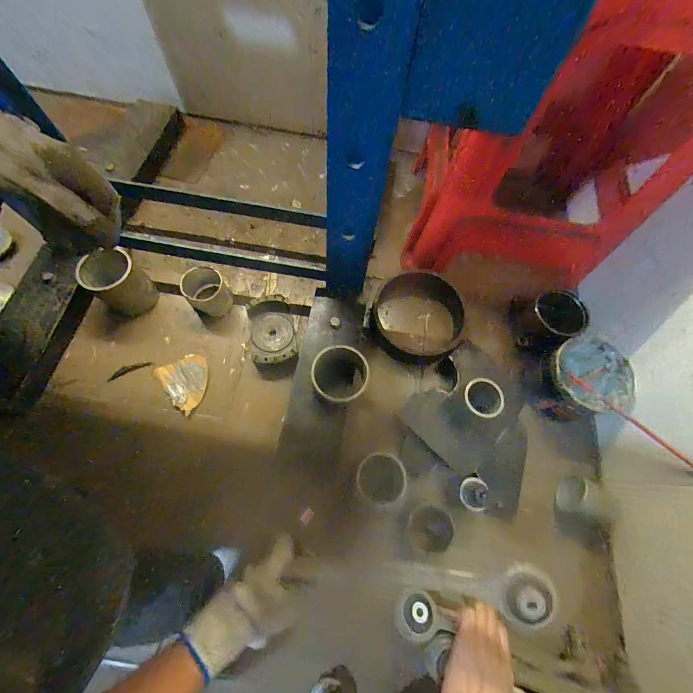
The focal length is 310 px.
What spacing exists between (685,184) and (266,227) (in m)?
0.713

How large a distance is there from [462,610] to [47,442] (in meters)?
0.620

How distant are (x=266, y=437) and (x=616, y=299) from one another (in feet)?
2.296

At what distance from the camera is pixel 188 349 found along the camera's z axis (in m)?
0.589

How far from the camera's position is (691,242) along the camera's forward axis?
492 mm

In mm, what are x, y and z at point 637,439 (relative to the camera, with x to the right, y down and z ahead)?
(450, 144, 480)

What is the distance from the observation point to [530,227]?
517 millimetres

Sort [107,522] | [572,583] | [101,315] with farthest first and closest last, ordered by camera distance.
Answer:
[101,315] → [572,583] → [107,522]

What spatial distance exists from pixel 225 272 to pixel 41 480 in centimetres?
43.0

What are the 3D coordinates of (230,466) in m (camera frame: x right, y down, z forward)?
(-0.191, 0.197, 0.511)

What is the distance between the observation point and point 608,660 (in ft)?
1.421

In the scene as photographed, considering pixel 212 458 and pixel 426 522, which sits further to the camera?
pixel 212 458

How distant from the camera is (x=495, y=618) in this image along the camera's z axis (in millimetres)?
398

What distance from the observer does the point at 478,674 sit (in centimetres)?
36.9

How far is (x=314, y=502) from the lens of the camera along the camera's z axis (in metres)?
0.501

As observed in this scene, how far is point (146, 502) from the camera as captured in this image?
456mm

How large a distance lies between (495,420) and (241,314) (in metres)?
0.509

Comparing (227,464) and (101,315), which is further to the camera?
(101,315)

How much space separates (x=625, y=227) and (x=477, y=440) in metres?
0.437

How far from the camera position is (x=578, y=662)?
1.411 feet

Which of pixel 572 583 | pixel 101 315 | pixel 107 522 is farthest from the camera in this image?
pixel 101 315

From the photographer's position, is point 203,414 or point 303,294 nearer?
point 203,414

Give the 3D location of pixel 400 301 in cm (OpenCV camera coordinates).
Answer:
(10.9, -9.2, 63.0)
